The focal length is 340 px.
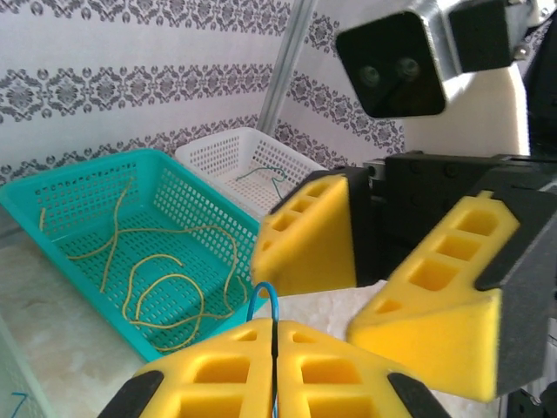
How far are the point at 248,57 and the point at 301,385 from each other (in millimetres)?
786

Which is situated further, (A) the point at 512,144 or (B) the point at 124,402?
(A) the point at 512,144

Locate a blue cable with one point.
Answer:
(274, 302)

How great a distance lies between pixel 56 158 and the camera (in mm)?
528

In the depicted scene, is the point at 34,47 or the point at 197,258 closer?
the point at 34,47

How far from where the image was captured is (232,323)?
389 mm

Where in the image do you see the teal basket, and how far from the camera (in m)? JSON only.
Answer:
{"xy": [78, 170], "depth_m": 0.514}

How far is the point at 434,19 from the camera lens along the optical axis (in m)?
0.110

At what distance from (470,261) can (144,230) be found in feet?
1.884

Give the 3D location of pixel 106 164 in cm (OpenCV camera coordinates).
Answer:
(-26.8, -7.7, 55.0)

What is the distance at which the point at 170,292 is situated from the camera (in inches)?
20.22

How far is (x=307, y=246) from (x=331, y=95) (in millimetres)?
743

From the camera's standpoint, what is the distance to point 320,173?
16.7 centimetres

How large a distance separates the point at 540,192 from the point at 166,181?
1.911ft

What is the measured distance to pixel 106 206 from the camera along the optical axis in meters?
0.580

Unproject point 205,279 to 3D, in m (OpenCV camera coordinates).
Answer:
(-0.108, 0.109, 0.554)

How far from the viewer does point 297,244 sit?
14.4cm

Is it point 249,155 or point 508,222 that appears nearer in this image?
point 508,222

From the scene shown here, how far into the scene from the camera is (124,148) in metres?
0.625
